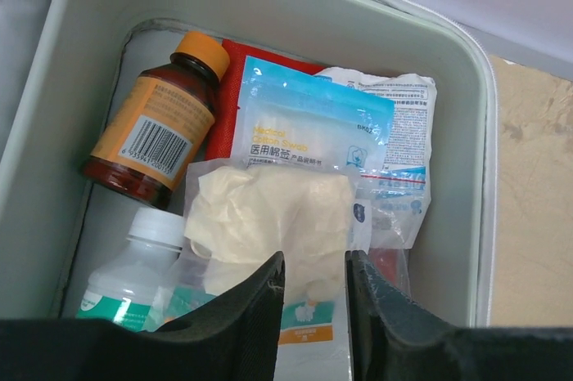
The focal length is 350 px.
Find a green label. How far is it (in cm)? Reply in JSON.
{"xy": [126, 312], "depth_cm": 15.9}
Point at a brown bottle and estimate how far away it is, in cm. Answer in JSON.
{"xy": [147, 145], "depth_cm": 17.2}
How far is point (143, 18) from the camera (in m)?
0.211
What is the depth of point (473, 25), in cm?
33.5
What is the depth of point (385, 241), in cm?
22.4
